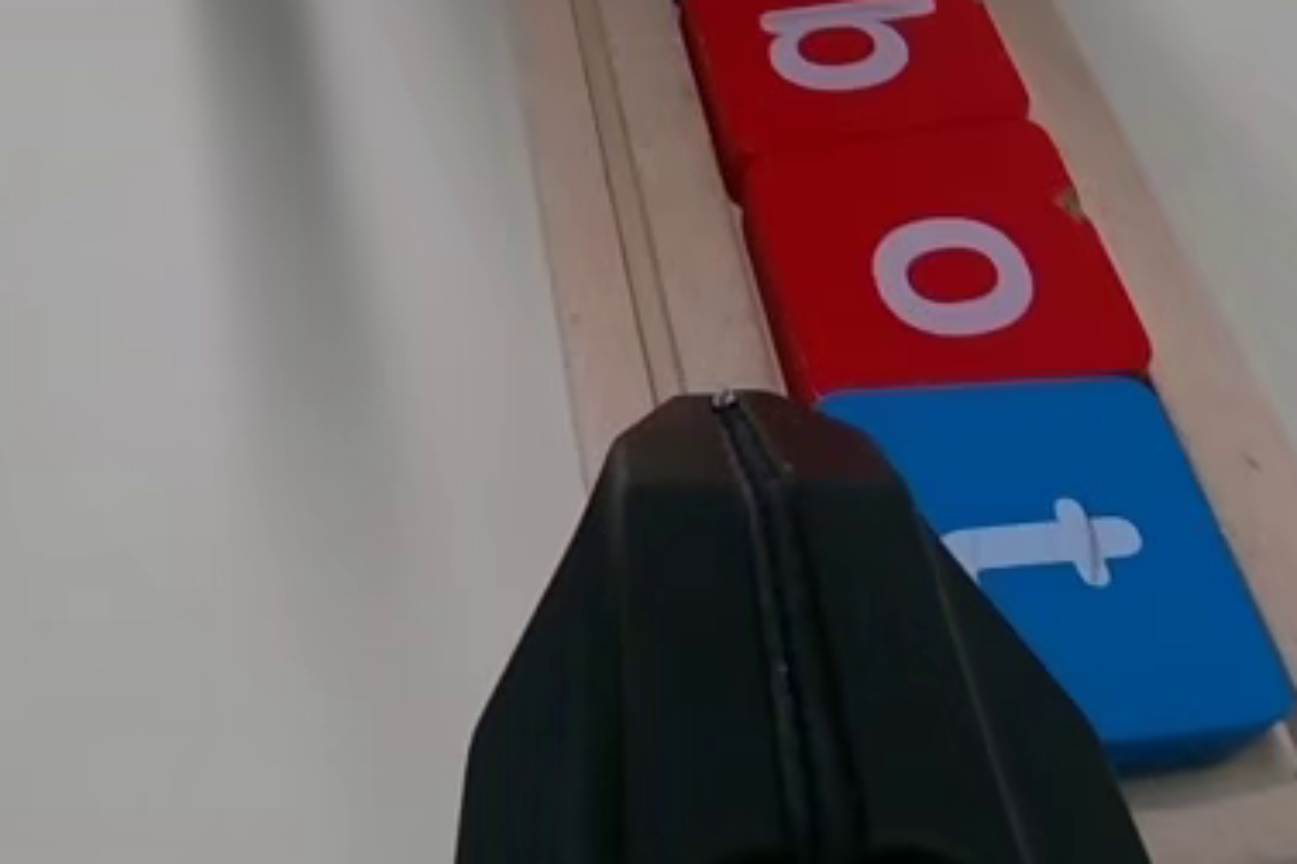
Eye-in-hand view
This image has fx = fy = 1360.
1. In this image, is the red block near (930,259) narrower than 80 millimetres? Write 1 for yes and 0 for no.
1
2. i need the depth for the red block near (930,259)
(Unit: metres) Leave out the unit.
0.12
